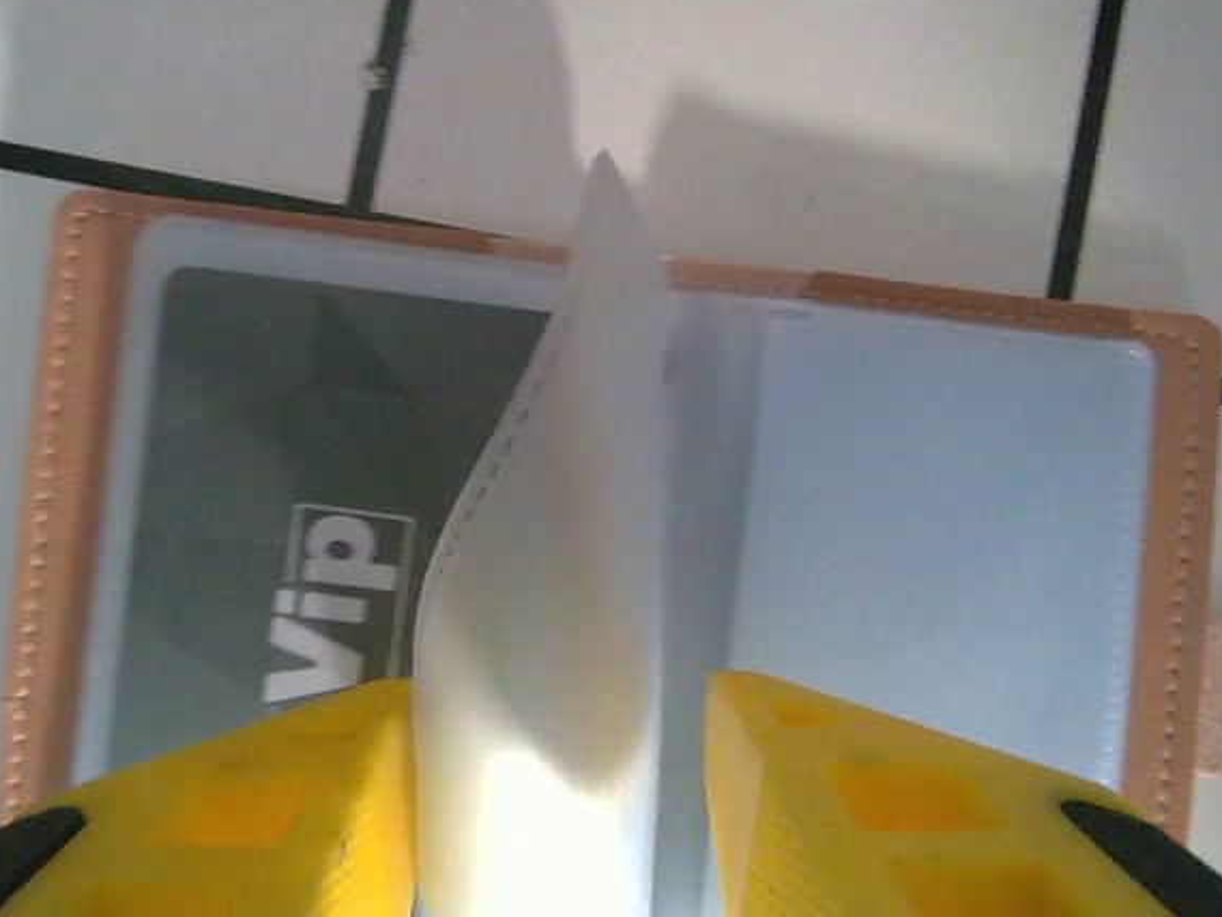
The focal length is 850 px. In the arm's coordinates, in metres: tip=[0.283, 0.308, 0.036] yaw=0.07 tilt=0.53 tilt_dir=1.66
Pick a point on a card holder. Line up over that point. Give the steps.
Card holder: at (954, 510)
Where the gripper would land: (564, 693)
Error right in the picture ≈ 0.053 m
Error up in the picture ≈ 0.021 m
Picture right, in the arm's axes = (cos(yaw), sin(yaw)) = (cos(0.07), sin(0.07)) = (0.998, 0.070)
Picture up, in the arm's axes = (-sin(yaw), cos(yaw)) = (-0.070, 0.998)
Move = error right × picture right + error up × picture up = 0.053 × (0.998, 0.070) + 0.021 × (-0.070, 0.998) = (0.051, 0.025) m
Goal = tip + move = (0.283, 0.308) + (0.051, 0.025) = (0.334, 0.333) m
Distance to move = √(0.051² + 0.025²) = 0.057 m
Lined up before moving (within 0.02 m)? 0.057 ≥ 0.02, so no
